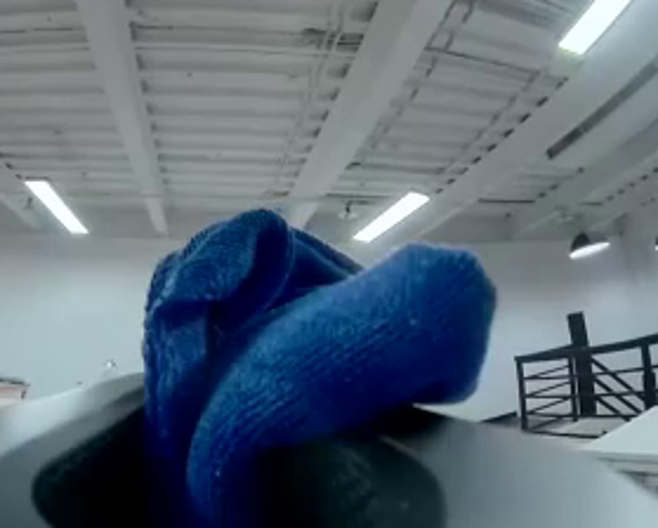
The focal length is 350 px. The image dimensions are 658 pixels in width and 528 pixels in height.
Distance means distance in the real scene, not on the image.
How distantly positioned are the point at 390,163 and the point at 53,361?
156.93 inches

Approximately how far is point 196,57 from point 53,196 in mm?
1630

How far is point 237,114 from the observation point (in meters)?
2.41

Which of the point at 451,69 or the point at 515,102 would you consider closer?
the point at 451,69

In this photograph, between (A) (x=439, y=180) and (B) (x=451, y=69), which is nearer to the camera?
(B) (x=451, y=69)

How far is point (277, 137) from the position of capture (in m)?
2.79

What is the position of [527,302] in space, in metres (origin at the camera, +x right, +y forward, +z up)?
(2.485, 4.548, -0.537)

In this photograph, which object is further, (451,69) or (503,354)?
(503,354)

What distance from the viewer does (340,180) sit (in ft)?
12.02

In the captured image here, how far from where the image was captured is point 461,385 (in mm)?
91

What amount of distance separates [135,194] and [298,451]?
399.3 cm

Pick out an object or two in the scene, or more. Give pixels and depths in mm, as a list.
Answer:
- cloth (279, 380): 75 mm

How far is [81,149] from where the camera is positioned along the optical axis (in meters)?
2.50

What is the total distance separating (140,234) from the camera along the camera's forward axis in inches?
139.73

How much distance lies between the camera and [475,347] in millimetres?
87

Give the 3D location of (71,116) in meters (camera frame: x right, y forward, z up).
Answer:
(-1.922, 2.065, 1.091)

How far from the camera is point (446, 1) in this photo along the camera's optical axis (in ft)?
4.65

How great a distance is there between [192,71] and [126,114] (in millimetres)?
529
